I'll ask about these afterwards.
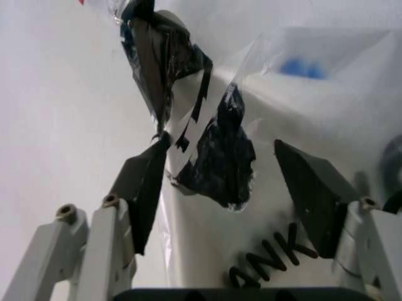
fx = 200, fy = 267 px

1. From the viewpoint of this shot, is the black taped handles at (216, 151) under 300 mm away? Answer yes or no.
Yes
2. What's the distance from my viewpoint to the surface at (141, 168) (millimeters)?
Approximately 101 mm
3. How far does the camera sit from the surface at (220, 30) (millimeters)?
Approximately 148 mm
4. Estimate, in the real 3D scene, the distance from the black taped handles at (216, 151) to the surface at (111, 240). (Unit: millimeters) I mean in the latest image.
Approximately 78 mm
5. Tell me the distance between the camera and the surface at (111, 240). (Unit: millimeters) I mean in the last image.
Approximately 69 mm
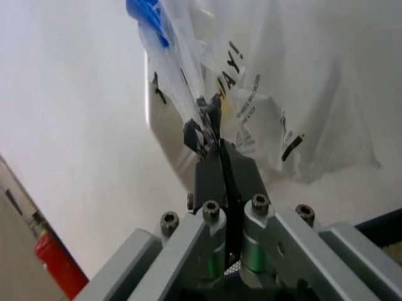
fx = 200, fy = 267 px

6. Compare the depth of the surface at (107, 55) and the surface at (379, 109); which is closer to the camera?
The surface at (379, 109)
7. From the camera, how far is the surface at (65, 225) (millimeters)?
Approximately 749 mm
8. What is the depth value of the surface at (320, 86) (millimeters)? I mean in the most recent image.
Approximately 308 mm
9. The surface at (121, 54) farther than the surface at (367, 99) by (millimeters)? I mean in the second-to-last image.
Approximately 64 mm
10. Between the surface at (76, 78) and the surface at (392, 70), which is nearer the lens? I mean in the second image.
The surface at (392, 70)
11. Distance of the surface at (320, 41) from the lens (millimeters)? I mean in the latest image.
Approximately 335 mm
